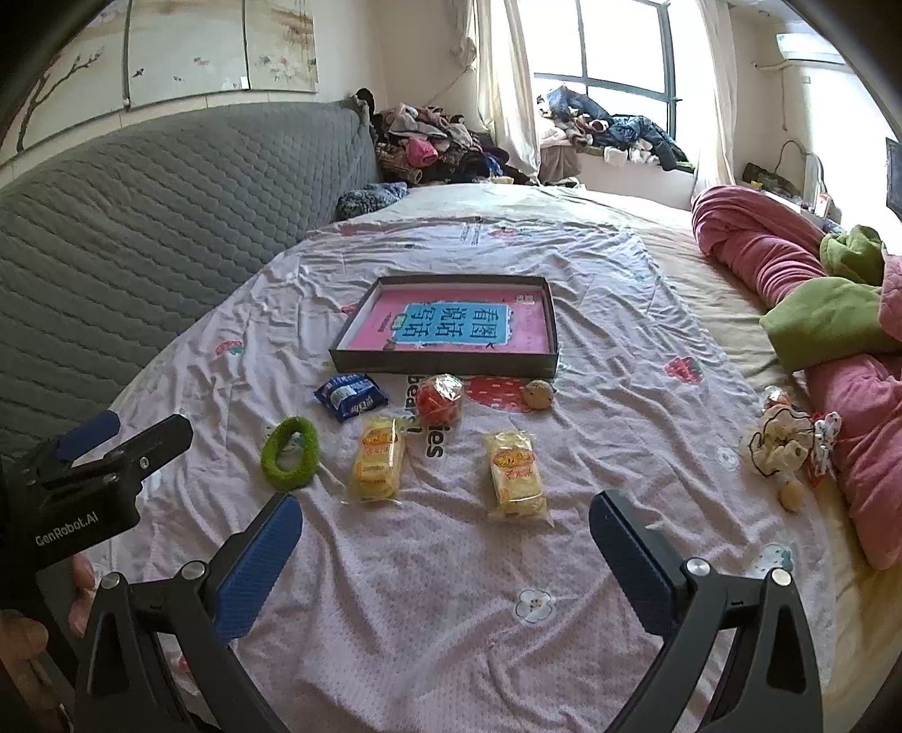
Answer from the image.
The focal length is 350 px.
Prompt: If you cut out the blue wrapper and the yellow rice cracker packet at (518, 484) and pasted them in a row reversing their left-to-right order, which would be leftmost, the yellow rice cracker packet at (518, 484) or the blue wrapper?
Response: The yellow rice cracker packet

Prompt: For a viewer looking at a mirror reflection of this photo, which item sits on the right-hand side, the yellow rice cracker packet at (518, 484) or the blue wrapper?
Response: The blue wrapper

